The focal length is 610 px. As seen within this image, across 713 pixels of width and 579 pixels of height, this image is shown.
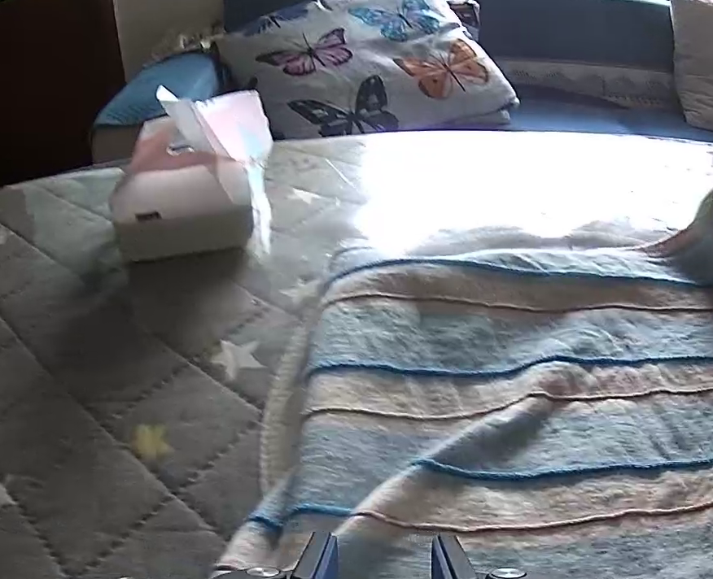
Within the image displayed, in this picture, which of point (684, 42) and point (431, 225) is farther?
point (684, 42)

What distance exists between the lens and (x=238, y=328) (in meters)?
0.31

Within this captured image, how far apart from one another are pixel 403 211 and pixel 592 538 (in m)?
0.26

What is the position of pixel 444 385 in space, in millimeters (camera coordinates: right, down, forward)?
(38, 41, 258)

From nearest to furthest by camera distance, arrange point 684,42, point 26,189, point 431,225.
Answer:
point 431,225
point 26,189
point 684,42

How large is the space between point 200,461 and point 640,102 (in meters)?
1.94

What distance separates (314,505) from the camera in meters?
0.20

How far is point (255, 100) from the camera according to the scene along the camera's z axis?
36.8 cm

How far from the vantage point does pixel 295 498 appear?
19.8 cm

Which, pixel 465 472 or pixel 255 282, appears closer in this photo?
pixel 465 472

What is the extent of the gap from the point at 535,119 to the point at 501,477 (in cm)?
150.5

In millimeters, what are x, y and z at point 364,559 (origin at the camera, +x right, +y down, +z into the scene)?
(2, 88, 184)

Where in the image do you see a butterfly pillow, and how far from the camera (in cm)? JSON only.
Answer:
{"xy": [371, 52], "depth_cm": 141.2}

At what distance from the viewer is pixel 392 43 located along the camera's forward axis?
143.1 centimetres

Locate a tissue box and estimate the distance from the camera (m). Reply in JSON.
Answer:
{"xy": [190, 196], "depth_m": 0.348}

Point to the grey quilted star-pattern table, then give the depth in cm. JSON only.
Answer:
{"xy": [0, 366], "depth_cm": 29.3}

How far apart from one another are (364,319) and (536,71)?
169.7 cm

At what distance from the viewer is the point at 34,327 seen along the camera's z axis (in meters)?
0.32

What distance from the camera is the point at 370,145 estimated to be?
509 mm

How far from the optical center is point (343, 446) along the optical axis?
0.22 m
